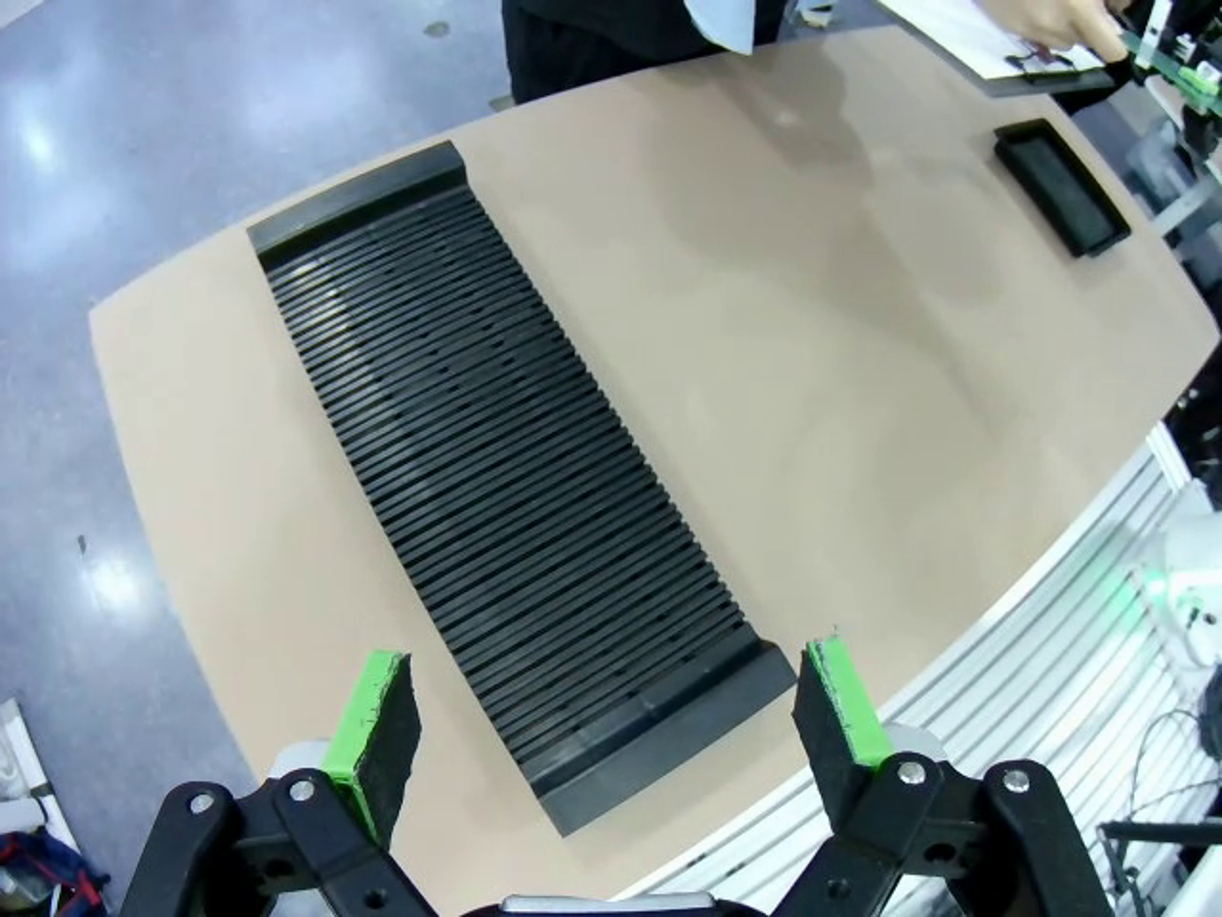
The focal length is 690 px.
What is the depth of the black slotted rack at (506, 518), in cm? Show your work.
Actual span ≈ 17.6 cm
Edges: (392, 544), (609, 405)
Apparent span = √((609 - 392)² + (544 - 405)²) = 258 px
Depth = focal length × actual span / apparent span = 690 × 17.6 / 258 = 47.1 cm
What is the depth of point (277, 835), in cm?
8.5
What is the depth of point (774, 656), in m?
0.421
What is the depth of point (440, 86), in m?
1.643
